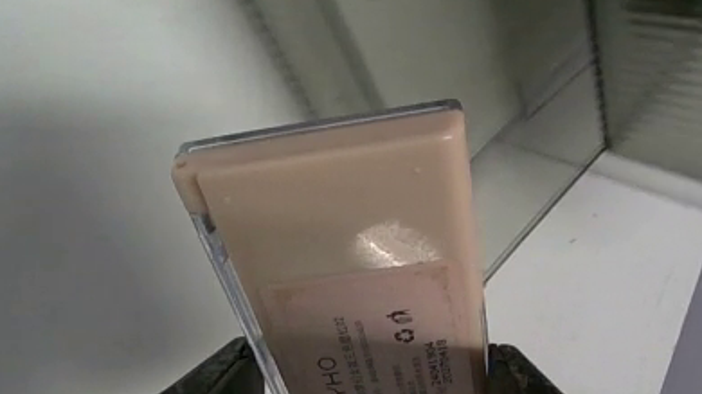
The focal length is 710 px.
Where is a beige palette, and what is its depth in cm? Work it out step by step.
Pixel: (351, 328)
Edge pixels: (243, 330), (481, 296)
Apparent span = √((481 - 243)² + (330 - 296)²) = 240 px
True span ≈ 4.5 cm
Depth = focal length · true span / apparent span = 710 · 4.5 / 240 = 13.3 cm
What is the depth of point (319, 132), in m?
0.111
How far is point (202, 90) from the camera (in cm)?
22.8
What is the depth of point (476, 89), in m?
0.310
